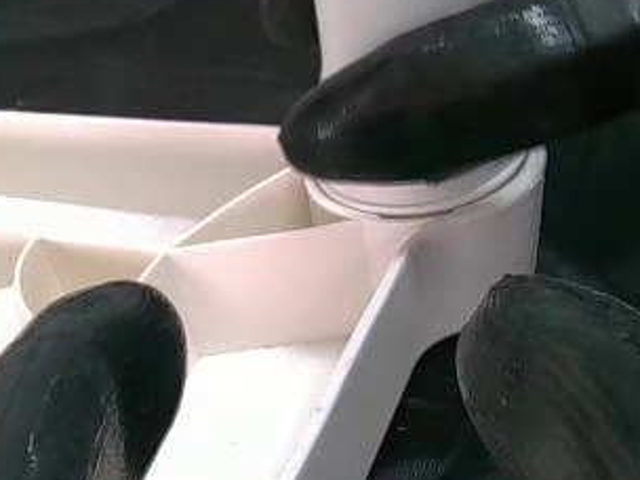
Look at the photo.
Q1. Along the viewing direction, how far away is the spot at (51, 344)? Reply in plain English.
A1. From where the picture was taken, the spot at (51, 344) is about 3.1 inches away.

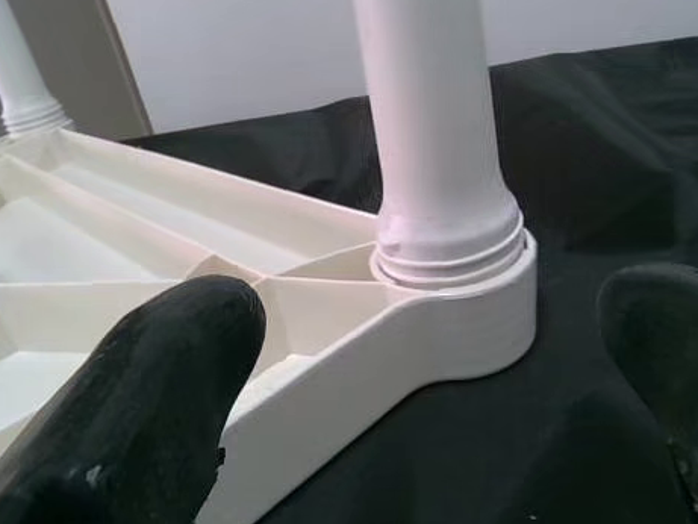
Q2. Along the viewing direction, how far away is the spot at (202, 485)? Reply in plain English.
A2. From where the picture was taken, the spot at (202, 485) is about 3.1 inches away.

